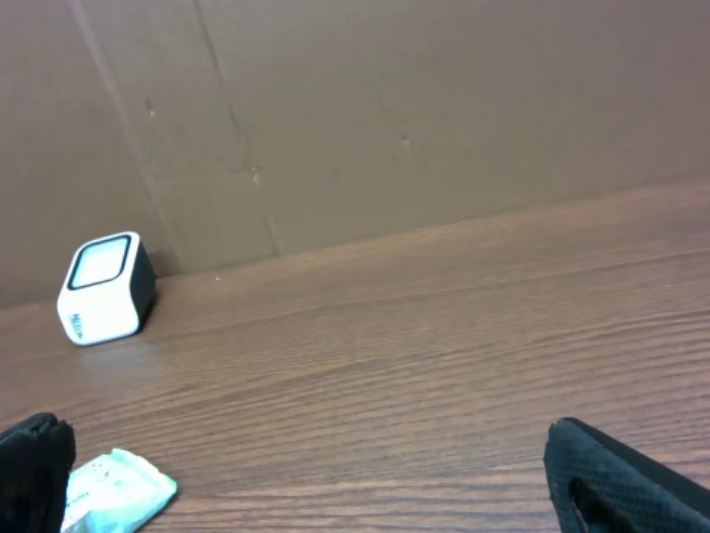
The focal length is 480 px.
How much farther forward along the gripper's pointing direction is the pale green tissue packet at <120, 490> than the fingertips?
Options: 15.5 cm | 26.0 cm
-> 15.5 cm
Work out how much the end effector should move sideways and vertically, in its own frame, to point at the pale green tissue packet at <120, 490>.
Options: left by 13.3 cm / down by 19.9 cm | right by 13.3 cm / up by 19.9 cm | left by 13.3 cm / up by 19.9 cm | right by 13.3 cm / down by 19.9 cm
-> left by 13.3 cm / down by 19.9 cm
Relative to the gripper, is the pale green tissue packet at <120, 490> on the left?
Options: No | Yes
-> Yes
